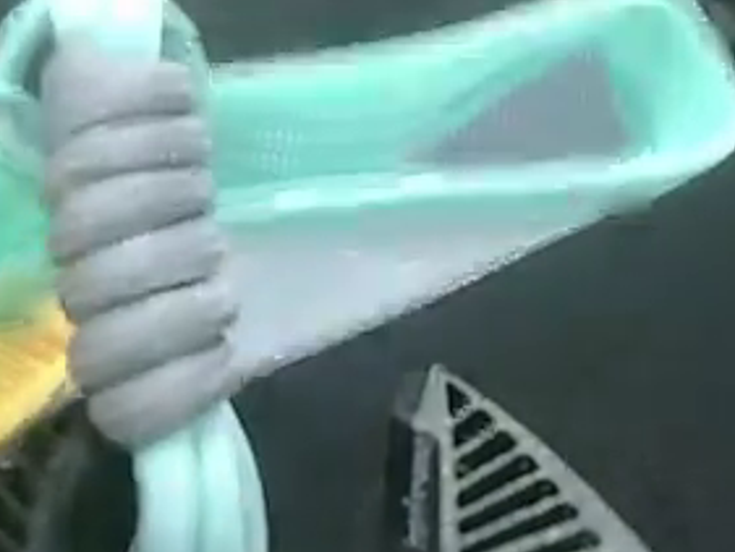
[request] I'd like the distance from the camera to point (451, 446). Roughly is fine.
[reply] 12cm.
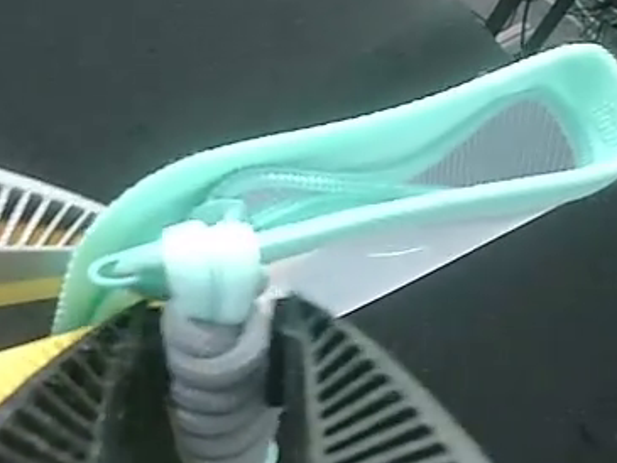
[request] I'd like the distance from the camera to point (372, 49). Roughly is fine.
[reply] 48cm.
